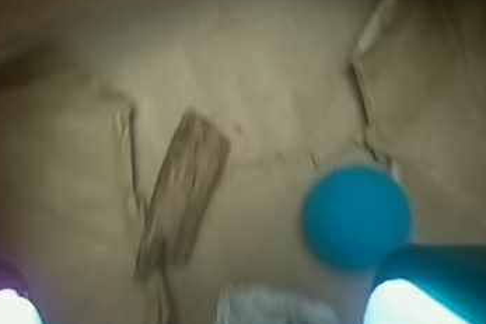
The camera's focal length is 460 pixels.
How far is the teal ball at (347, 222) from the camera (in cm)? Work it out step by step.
Physical size ≈ 4.2 cm
Endpoints: (310, 251), (396, 184)
Size in the image = √((396 - 310)² + (251 - 184)²) = 109 px
Distance = focal length × physical size / size in the image = 460 × 4.2 / 109 = 17.7 cm
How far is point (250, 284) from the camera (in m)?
0.190
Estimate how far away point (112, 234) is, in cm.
18.7
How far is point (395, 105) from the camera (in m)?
0.193
